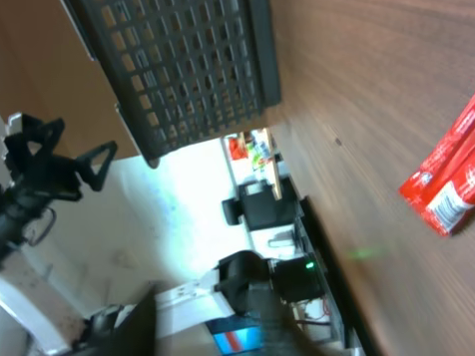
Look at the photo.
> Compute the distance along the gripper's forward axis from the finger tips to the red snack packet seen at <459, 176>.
5.4 cm
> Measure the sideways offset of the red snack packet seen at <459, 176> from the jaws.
right by 10.7 cm
